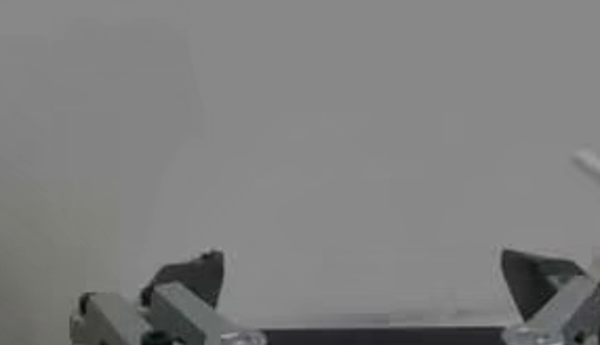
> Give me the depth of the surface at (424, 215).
approximately 24.5 inches
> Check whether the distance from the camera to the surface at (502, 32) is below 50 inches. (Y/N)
Y
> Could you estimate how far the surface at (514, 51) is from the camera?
approximately 23.1 inches
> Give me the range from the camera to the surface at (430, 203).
approximately 24.4 inches
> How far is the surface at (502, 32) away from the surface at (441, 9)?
approximately 2.2 inches
